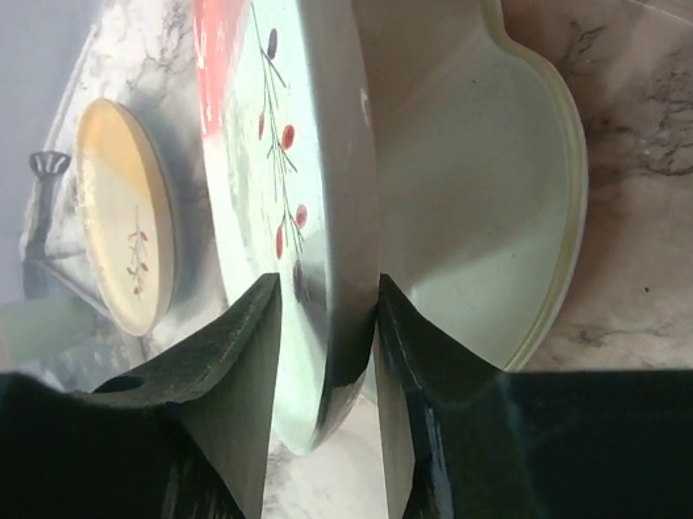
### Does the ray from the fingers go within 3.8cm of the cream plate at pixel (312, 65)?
Nope

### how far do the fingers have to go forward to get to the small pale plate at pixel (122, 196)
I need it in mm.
I'd say 216mm.

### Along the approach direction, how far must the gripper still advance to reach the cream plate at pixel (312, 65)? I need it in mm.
It's 14mm.

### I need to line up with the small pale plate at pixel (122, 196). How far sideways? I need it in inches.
That's 7.2in left.

